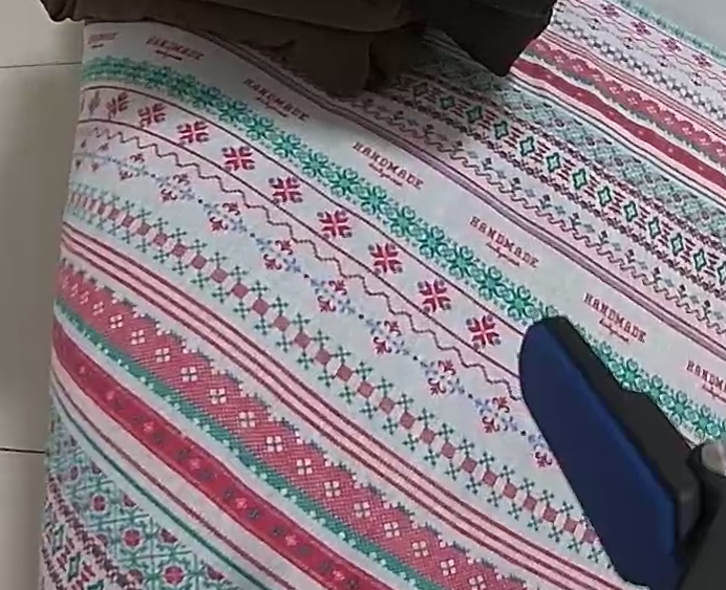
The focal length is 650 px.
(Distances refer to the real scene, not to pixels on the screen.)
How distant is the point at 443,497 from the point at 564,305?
0.402 feet

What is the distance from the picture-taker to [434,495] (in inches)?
11.72

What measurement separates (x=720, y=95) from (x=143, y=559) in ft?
1.63

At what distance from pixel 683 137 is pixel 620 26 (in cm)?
11.6

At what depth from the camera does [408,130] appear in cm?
38.3

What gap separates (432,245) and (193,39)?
19.6cm

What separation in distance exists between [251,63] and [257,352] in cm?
18.4

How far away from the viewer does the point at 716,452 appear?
0.270ft

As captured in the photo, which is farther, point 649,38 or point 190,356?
point 649,38

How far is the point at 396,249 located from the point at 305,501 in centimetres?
14.0

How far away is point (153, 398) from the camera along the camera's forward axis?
0.30m

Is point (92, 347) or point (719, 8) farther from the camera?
point (719, 8)

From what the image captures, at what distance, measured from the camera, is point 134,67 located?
368mm

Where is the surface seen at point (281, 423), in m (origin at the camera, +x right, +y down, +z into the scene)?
(-0.037, 0.062, 0.303)

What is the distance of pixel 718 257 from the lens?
1.223 ft

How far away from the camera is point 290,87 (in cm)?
38.1

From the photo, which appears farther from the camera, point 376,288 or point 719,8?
point 719,8

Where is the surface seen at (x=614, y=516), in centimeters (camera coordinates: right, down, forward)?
(3.8, 3.4, 8.7)

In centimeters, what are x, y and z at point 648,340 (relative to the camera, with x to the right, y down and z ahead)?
(16.1, 3.1, 34.1)

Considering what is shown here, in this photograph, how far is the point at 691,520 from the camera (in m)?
0.07

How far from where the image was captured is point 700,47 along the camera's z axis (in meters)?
0.47
